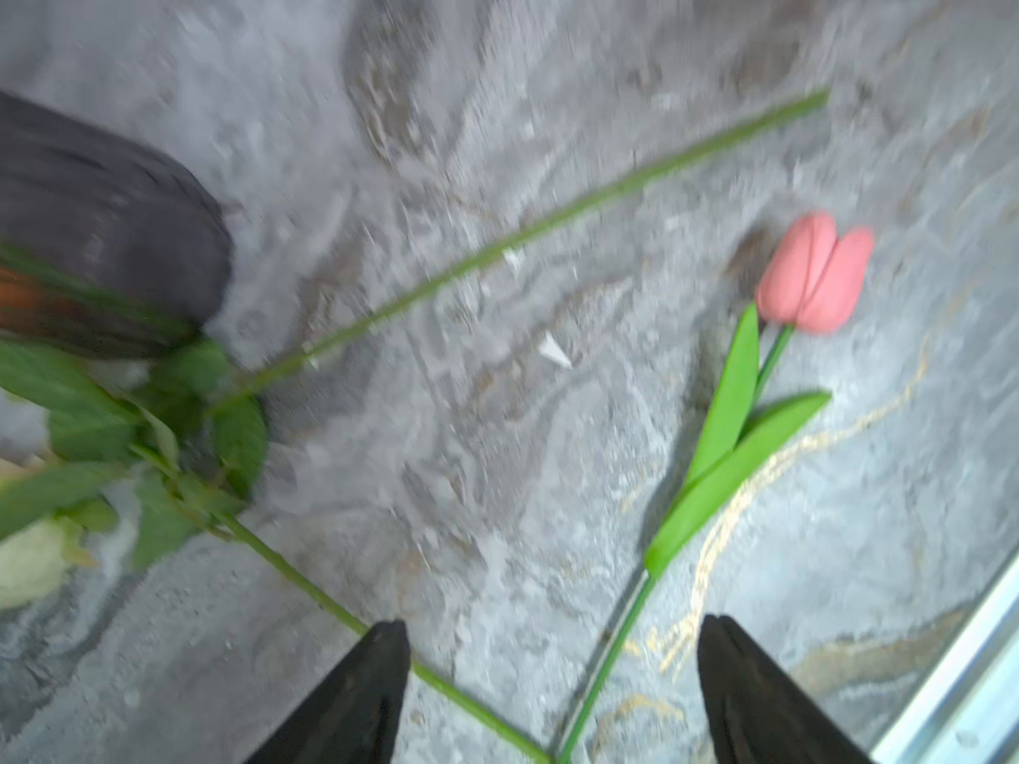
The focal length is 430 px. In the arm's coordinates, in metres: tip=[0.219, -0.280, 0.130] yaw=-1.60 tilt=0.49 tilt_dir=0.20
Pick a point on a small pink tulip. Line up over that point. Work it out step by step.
Small pink tulip: at (807, 293)
Spot straight below the gripper: (581, 500)
Offset right in the image ≈ 0.093 m
Offset up in the image ≈ 0.087 m
Image right, in the arm's axes = (cos(yaw), sin(yaw)) = (cos(-1.60), sin(-1.60)) = (-0.029, -1.000)
Image up, in the arm's axes = (-sin(yaw), cos(yaw)) = (1.000, -0.029)
Move = offset right × image right + offset up × image up = 0.093 × (-0.029, -1.000) + 0.087 × (1.000, -0.029) = (0.084, -0.096) m
Goal = tip + move = (0.219, -0.280) + (0.084, -0.096) = (0.303, -0.376) m
Length of the move = √(0.084² + (-0.096)²) = 0.128 m
Lined up before the move (within 0.02 m)? 0.128 ≥ 0.02, so no
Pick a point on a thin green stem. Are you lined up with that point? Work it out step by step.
Thin green stem: at (646, 590)
Spot straight below the gripper: (581, 500)
Offset right in the image ≈ 0.031 m
Offset up in the image ≈ -0.040 m
Image right, in the arm's axes = (cos(yaw), sin(yaw)) = (cos(-1.60), sin(-1.60)) = (-0.029, -1.000)
Image up, in the arm's axes = (-sin(yaw), cos(yaw)) = (1.000, -0.029)
Move = offset right × image right + offset up × image up = 0.031 × (-0.029, -1.000) + (-0.040) × (1.000, -0.029) = (-0.041, -0.030) m
Goal = tip + move = (0.219, -0.280) + (-0.041, -0.030) = (0.178, -0.310) m
Length of the move = √((-0.041)² + (-0.030)²) = 0.051 m
Lined up (within 0.02 m)? 0.051 ≥ 0.02, so no
